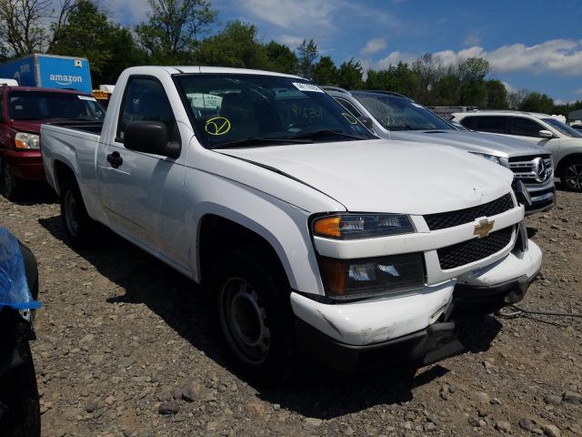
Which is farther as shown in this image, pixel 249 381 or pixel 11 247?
pixel 249 381

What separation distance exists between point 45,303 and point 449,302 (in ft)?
10.6

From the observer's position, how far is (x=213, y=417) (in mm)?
2539

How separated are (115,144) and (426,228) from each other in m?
2.69

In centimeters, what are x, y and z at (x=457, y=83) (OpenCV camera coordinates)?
(2680, -2169, 7650)

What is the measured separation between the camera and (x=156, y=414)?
8.41 ft

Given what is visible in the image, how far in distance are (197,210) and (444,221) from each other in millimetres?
1394

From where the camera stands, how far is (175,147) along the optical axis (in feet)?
10.0

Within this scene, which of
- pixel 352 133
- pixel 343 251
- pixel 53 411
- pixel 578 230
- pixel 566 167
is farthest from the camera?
pixel 566 167

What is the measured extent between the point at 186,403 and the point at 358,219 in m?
1.43

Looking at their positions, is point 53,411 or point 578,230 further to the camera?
point 578,230

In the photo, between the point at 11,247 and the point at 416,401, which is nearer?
the point at 11,247

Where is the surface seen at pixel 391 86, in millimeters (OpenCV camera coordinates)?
(14176, -18666, 67188)

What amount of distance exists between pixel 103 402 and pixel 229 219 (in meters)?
1.25

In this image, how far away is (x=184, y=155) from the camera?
3008 mm

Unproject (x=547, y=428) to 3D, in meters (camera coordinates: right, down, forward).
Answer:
(1.31, 1.07, 2.43)

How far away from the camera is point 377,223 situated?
220 centimetres

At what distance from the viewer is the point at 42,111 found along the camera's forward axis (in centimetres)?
784

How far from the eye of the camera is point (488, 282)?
8.25ft

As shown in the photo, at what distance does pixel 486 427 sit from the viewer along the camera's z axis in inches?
96.5

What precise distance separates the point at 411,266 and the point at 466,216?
0.47 metres

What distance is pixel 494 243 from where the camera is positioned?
2.66m

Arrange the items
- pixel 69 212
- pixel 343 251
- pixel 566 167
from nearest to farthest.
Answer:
pixel 343 251 < pixel 69 212 < pixel 566 167
